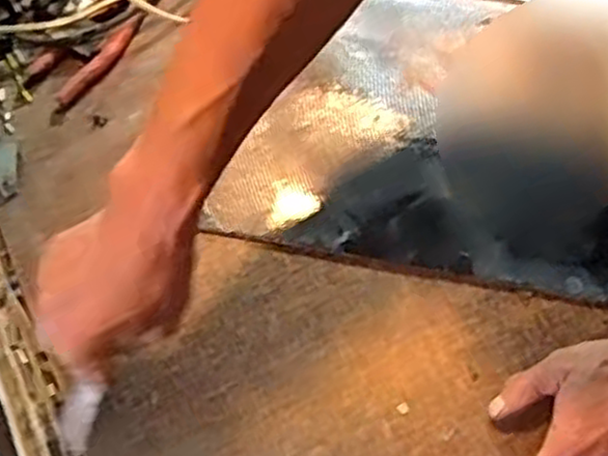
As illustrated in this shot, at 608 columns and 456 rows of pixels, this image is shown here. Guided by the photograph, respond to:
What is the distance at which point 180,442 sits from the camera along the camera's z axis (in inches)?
21.34

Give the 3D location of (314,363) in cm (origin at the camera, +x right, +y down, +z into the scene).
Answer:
(0.8, 9.9, 56.1)

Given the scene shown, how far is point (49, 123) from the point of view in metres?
0.652

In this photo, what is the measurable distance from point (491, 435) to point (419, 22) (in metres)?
0.352

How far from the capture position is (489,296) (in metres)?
0.575

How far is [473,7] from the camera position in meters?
0.662

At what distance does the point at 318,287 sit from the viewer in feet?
1.915

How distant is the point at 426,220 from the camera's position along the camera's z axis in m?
0.596

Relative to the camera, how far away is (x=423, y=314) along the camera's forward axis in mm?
571

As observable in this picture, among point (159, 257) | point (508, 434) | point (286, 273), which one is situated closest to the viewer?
point (159, 257)

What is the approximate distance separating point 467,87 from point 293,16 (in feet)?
0.928

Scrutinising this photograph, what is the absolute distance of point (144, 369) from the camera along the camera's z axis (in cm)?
56.4

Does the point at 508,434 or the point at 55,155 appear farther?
the point at 55,155

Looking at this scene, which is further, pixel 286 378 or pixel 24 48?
pixel 24 48

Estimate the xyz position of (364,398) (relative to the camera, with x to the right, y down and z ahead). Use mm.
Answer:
(44, 124, 551)

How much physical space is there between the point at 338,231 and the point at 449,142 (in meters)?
0.126

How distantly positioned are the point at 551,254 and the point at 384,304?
0.450 feet

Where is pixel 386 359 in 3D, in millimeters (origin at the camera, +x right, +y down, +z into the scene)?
(61, 97, 561)

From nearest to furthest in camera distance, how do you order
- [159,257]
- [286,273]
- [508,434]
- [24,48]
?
[159,257] → [508,434] → [286,273] → [24,48]

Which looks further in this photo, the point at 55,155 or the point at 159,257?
the point at 55,155

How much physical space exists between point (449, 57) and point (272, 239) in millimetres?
218

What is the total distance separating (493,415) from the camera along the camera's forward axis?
53.7 cm

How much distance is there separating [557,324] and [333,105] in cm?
25.3
